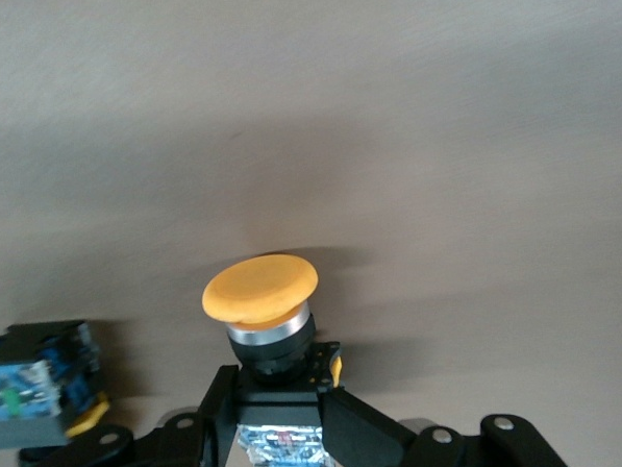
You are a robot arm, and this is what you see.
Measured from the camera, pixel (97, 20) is 0.13 meters away.
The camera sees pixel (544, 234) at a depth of 0.15 meters.
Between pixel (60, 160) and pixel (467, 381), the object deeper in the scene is pixel (467, 381).
